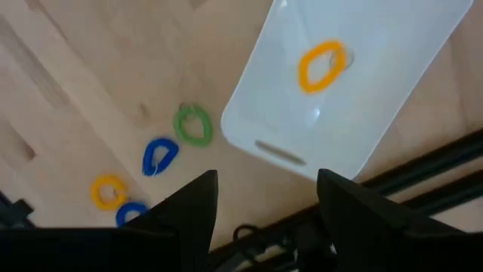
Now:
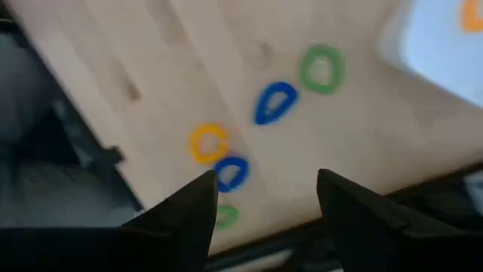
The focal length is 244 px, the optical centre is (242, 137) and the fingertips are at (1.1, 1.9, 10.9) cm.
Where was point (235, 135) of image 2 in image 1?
[131, 184]
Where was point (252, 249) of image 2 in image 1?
out of view
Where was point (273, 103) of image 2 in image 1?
[157, 156]
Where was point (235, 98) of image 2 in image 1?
[124, 153]
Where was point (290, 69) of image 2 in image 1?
[169, 126]
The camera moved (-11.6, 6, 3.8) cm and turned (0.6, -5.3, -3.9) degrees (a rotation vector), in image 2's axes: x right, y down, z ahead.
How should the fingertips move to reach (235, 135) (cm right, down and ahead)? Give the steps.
Same point in image 1: (131, 184)
Lens distortion: small
With the camera's turn undone = (131, 184) rotated by (-0.6, 5.3, 3.9) degrees = (154, 178)
Disparity in x = 154 − 235 = -81 px
Pixels from centre = 154 − 242 = -88 px
Depth = (focal length × move right − pixels from centre × move ahead) / disparity = (244 × (-11.6) − (-88) × 3.8) / (-81) = (-2830.4 − (-334.4)) / (-81) = -2496 / (-81) = 30.8 cm
Right of the camera = (x − centre x) × depth / focal length = (235 − 242) × 30.8 / 244 = -0.9 cm
Down from the camera = (y − centre y) × depth / focal length = (135 − 137) × 30.8 / 244 = -0.3 cm
From the fingertips = (right, down, depth) − fingertips = (-0.9, -0.3, 30.8) − (1.1, 1.9, 10.9) = (-2.0, -2.2, 19.9) cm
Between the fingers? no
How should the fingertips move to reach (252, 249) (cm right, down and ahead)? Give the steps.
Same point in image 1: out of view, so can't triangulate
Estimated depth ≈ 33.5 cm
Right of the camera ≈ 1.3 cm
Down from the camera ≈ 15.6 cm
From the fingertips = (right, down, depth) − fingertips = (1.3, 15.6, 33.5) − (1.1, 1.9, 10.9) = (0.2, 13.7, 22.6) cm
Between the fingers? no
